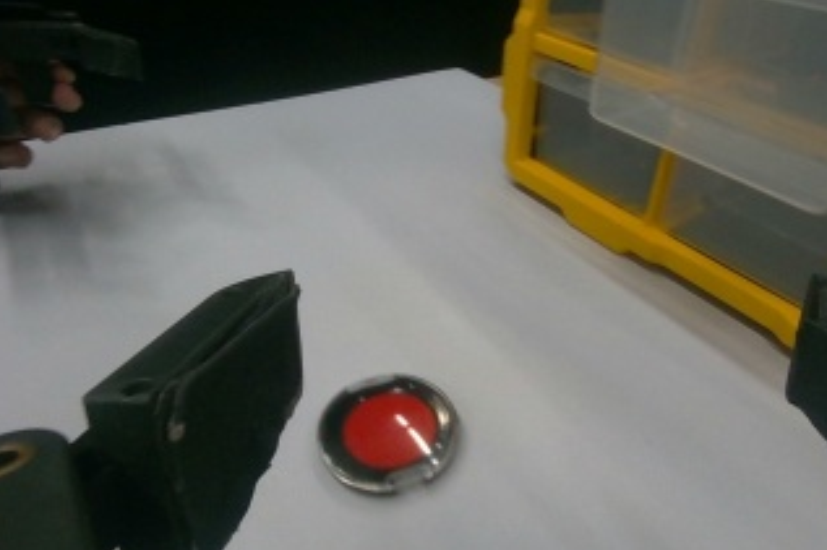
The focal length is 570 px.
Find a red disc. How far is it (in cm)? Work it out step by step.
Position in the image: (390, 431)
Endpoints: (343, 430), (436, 430)
Size in the image = 436 - 343 = 93 px
Physical size ≈ 4.1 cm
Distance from the camera = focal length · physical size / size in the image = 570 · 4.1 / 93 = 25.1 cm
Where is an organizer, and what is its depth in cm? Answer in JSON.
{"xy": [781, 74], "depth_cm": 20.1}
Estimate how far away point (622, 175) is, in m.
0.378
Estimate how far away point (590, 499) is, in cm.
23.5
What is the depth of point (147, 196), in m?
0.418
